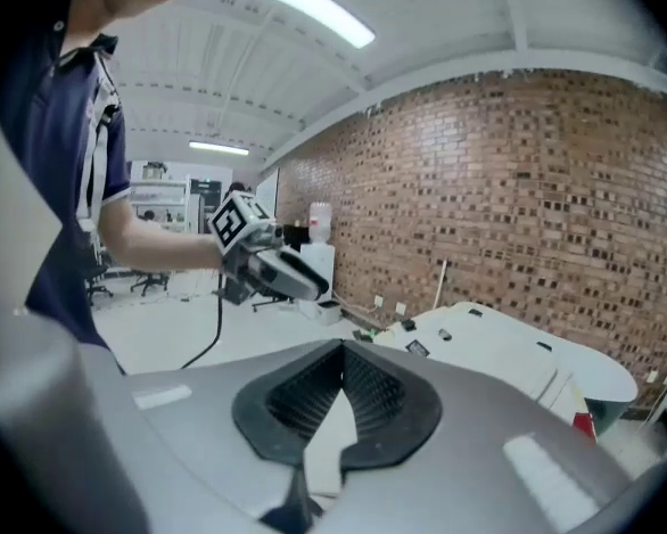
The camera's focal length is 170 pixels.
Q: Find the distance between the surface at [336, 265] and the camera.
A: Around 207 cm.
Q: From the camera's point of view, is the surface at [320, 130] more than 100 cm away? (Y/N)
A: Y.
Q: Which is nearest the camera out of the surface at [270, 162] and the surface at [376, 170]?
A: The surface at [376, 170].
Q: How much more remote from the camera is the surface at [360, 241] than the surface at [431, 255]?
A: Around 54 cm.
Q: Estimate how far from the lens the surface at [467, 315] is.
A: Around 31 cm.
